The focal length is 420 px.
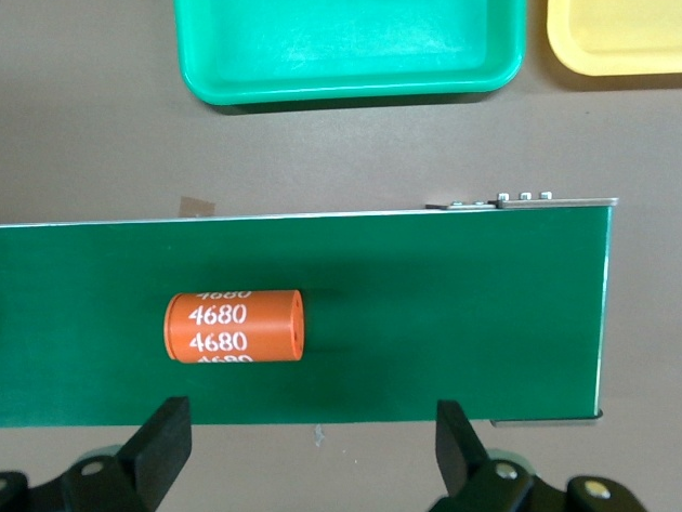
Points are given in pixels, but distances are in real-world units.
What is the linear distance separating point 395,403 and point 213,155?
0.784ft

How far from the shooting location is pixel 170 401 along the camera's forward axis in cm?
14.3

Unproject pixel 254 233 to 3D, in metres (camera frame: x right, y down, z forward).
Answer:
(-0.057, -0.015, 0.280)

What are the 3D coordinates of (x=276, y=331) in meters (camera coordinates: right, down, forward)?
(-0.036, 0.043, 0.237)

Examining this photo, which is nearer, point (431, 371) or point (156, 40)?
point (431, 371)

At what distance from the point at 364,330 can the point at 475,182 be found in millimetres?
153

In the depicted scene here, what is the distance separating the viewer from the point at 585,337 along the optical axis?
0.28 meters

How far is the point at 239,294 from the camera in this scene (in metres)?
0.25

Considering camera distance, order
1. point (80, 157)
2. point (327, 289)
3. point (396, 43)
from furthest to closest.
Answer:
1. point (80, 157)
2. point (396, 43)
3. point (327, 289)

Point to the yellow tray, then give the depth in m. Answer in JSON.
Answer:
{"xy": [617, 35], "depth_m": 0.314}

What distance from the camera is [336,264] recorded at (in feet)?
0.92

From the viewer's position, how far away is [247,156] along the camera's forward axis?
341 millimetres

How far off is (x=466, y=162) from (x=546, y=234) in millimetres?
94

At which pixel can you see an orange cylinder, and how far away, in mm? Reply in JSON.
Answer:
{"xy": [235, 327], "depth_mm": 239}

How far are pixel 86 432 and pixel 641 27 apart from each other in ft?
1.89

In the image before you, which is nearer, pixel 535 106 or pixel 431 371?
pixel 431 371

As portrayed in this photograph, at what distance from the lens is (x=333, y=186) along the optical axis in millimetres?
342

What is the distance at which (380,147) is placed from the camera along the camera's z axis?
33.6cm

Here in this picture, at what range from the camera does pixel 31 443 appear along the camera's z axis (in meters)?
0.39
